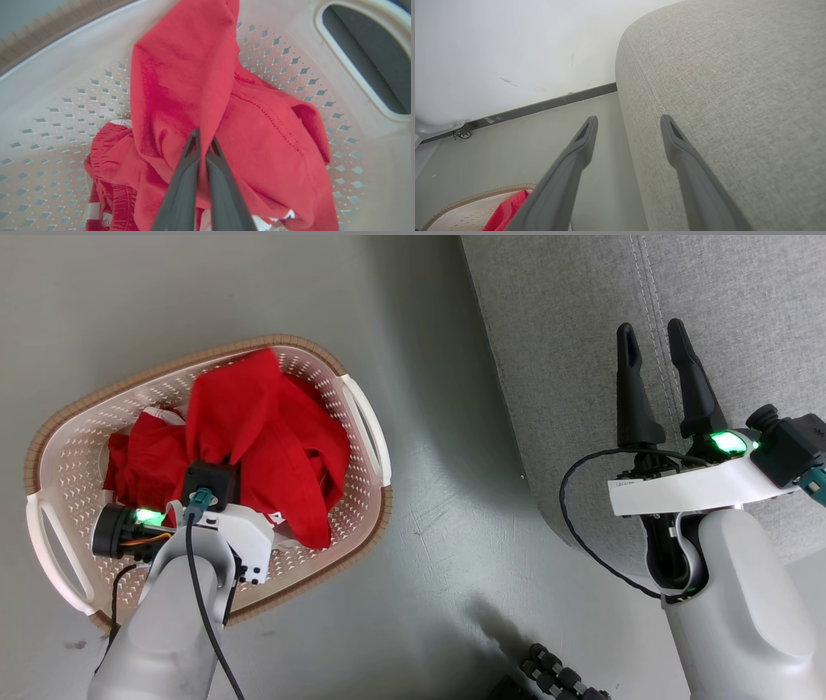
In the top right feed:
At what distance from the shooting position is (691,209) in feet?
0.206

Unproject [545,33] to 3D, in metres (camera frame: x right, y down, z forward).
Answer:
(-0.237, -0.260, 0.503)

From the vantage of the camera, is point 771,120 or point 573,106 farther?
point 573,106

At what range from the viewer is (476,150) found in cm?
63.2

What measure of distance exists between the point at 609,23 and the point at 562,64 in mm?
223

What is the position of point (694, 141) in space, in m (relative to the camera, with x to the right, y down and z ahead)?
(0.053, 0.019, 0.112)

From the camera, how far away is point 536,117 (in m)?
0.692

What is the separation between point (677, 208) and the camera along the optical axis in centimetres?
11.0

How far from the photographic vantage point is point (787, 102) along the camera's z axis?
9.2 centimetres

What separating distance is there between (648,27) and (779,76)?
17.4 cm

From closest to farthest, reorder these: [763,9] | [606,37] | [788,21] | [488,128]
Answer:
[788,21] → [763,9] → [606,37] → [488,128]

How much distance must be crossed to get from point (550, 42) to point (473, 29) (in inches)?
8.67

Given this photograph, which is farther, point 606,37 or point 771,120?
point 606,37

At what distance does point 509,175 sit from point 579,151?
1.958 feet

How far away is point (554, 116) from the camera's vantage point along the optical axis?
0.677 meters

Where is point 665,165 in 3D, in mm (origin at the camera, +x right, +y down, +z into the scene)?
(37, 40, 127)

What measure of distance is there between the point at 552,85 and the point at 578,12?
0.296m

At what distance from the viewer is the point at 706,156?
10.3cm

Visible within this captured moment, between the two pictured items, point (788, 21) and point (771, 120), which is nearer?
point (771, 120)

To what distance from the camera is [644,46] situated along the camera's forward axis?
0.678ft

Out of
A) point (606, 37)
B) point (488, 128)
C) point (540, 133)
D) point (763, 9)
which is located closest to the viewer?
point (763, 9)

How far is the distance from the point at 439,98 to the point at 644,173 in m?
0.865

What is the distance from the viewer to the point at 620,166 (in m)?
0.471
